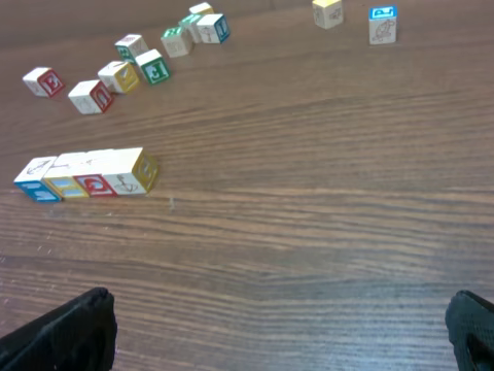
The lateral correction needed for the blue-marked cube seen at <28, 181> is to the left.
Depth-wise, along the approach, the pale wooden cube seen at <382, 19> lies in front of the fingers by 13.3 in.
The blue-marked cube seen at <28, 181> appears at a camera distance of 11.7 in.
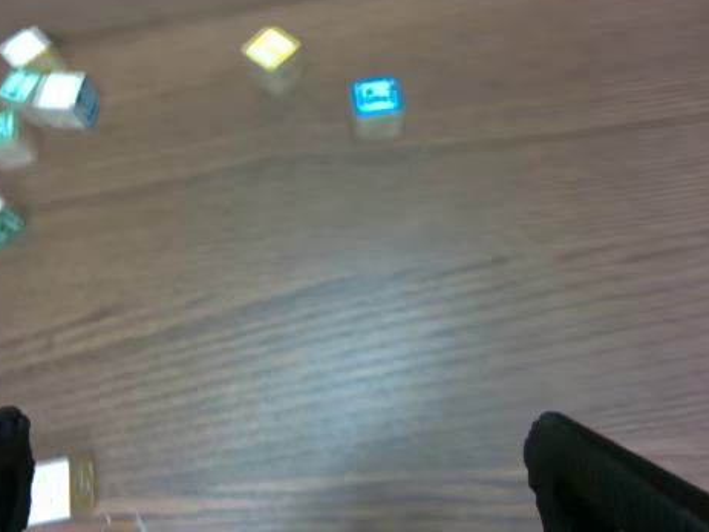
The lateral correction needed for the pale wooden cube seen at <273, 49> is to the left.
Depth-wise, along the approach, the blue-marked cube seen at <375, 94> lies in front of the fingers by 11.1 in.
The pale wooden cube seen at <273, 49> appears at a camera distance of 14.4 in.
